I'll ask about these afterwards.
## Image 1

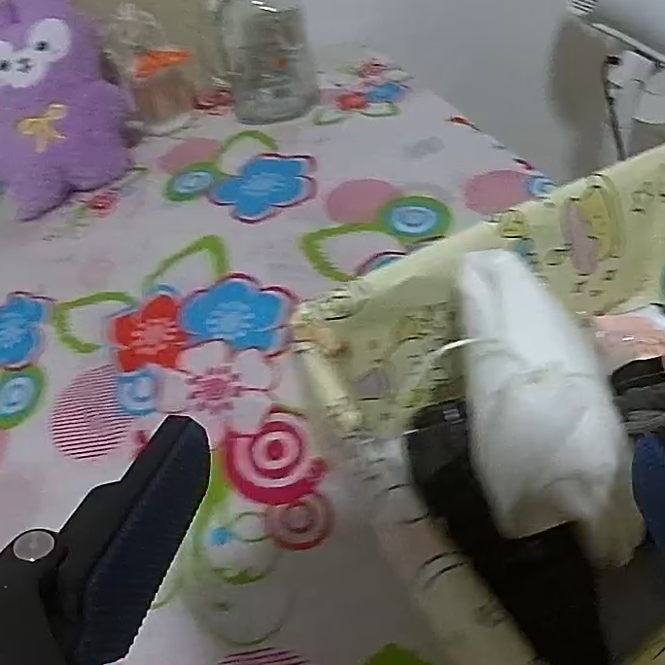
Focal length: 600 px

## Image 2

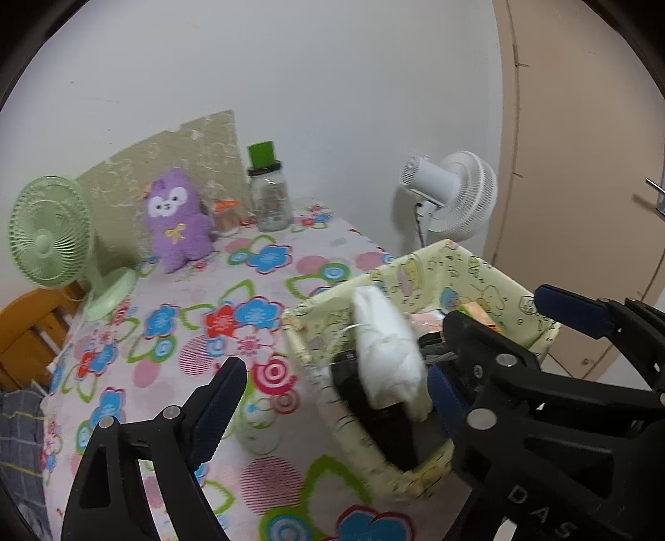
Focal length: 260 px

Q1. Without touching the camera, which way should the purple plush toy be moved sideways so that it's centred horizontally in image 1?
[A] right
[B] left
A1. A

